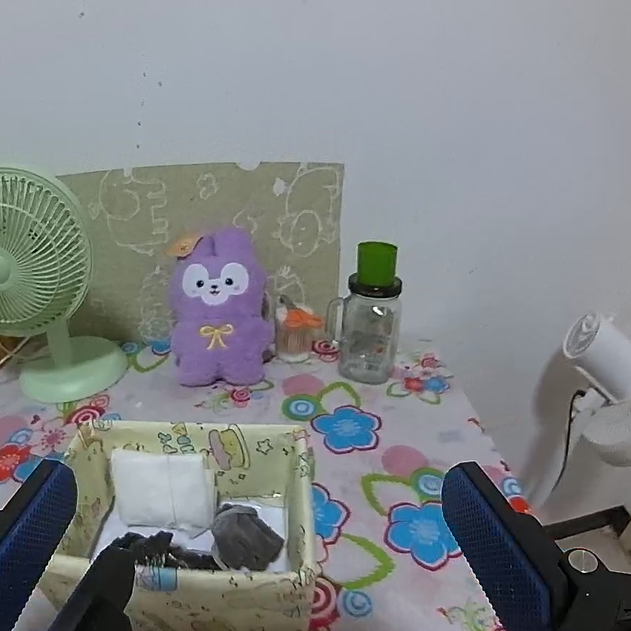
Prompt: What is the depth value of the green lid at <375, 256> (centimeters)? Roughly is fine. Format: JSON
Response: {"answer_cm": 54}

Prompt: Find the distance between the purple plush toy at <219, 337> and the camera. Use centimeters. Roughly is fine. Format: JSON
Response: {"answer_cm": 58}

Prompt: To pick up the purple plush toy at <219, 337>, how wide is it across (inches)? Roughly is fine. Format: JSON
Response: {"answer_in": 5}

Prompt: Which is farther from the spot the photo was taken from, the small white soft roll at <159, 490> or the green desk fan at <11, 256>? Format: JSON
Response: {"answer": "green desk fan"}

